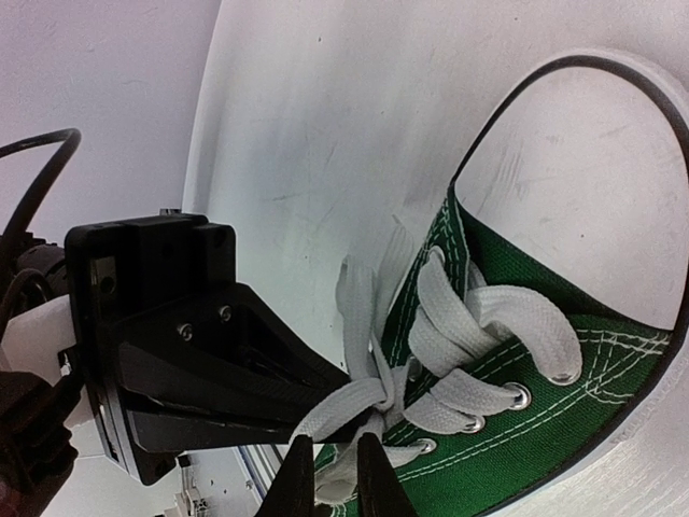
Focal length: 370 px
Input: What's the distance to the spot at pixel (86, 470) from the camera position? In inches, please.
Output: 51.4 inches, roughly.
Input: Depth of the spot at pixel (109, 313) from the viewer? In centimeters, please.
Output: Depth: 11.1 centimeters.
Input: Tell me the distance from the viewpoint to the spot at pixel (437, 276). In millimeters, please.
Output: It's about 93 millimeters away.
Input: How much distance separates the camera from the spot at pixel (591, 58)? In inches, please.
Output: The camera is 2.4 inches from the spot at pixel (591, 58).
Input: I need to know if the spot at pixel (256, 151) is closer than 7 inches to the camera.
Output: Nope
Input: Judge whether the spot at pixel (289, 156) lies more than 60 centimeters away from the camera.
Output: Nope
